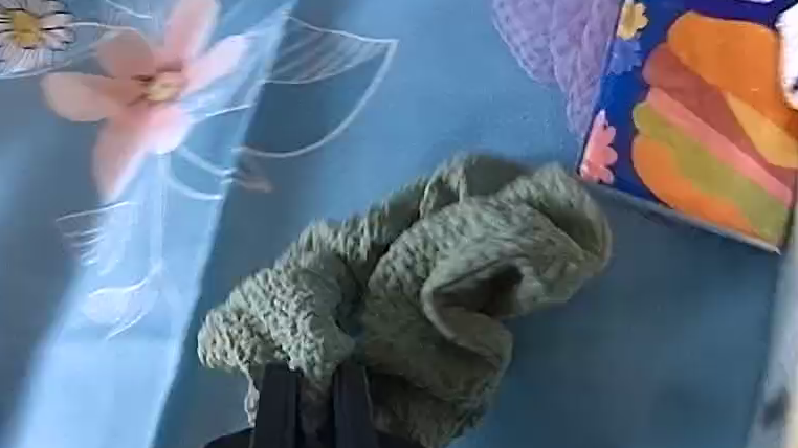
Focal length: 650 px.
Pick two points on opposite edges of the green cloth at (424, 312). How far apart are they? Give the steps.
True size ≈ 4.9 cm
Endpoints: (347, 219), (494, 396)
Size in pixels = sqrt((494 - 347)^2 + (396 - 219)^2) = 230 px
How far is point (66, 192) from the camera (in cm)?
28.3
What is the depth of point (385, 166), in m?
0.198
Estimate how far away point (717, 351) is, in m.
0.129
